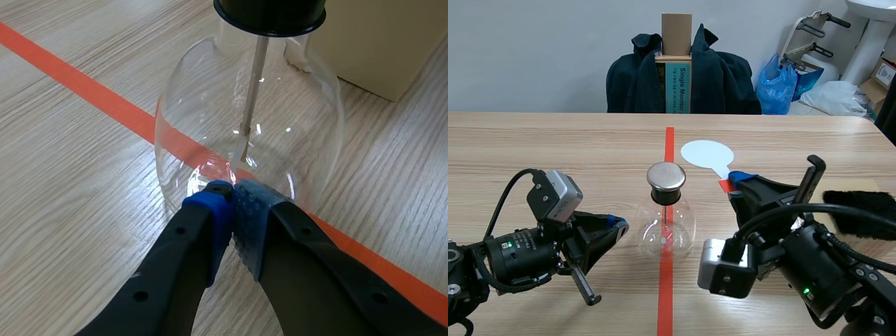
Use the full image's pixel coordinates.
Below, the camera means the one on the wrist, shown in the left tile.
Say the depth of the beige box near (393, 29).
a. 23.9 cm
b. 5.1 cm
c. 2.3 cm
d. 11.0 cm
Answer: a
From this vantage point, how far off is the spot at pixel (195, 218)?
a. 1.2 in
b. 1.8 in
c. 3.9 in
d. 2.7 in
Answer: c
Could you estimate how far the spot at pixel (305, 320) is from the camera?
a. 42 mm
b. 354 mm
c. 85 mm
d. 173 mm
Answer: c
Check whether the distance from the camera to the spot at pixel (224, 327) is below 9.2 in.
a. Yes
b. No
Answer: a
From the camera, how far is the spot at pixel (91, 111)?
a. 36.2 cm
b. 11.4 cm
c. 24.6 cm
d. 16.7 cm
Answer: c
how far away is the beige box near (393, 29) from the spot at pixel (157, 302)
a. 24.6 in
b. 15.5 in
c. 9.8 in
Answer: c
